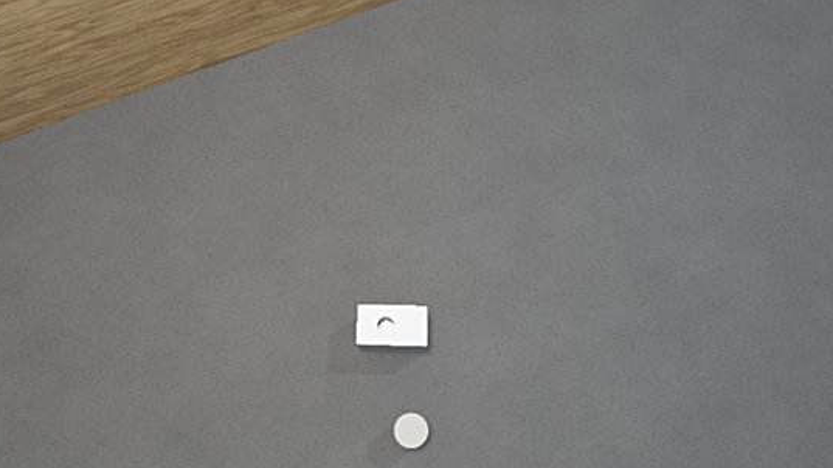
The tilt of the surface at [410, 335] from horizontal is 0 degrees.
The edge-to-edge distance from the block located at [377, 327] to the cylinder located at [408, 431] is 0.06 meters.
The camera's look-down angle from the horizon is 70 degrees.
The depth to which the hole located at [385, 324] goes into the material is 0.03 meters.
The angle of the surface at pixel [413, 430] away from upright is 90 degrees.
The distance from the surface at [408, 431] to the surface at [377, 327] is 0.10 meters.
